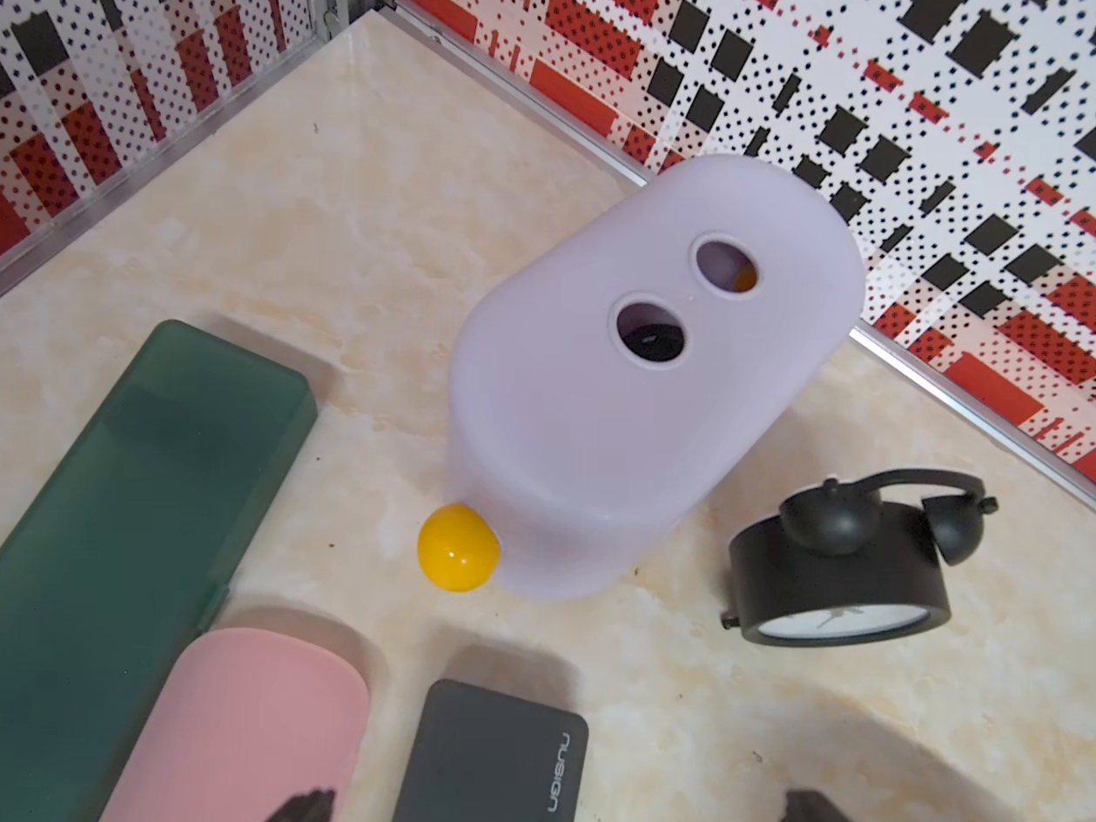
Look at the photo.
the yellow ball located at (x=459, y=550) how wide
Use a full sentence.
The breadth of the yellow ball located at (x=459, y=550) is about 3.0 centimetres.
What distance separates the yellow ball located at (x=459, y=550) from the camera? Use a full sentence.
In this image, the depth of the yellow ball located at (x=459, y=550) is roughly 21.1 centimetres.
